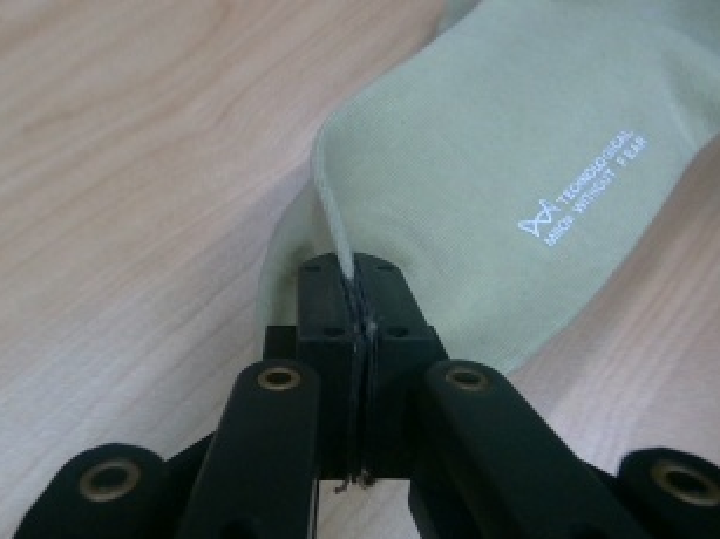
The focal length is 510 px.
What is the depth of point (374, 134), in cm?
13.1
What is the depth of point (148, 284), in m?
0.163
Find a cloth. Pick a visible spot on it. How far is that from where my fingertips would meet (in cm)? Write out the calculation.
Where the fingertips would meet: at (339, 315), depth: about 11.4 cm
Cloth: at (500, 160), depth: about 13.0 cm
Ahead = object depth - fingertip depth = 13.0 - 11.4 = 1.6 cm
Right of the fingertips: about 4.3 cm
Down from the fingertips: about -3.9 cm
Total distance = sqrt(ahead^2 + right^2 + down^2) = sqrt(1.6^2 + 4.3^2 + (-3.9)^2) = 6.0 cm
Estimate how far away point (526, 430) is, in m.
0.064
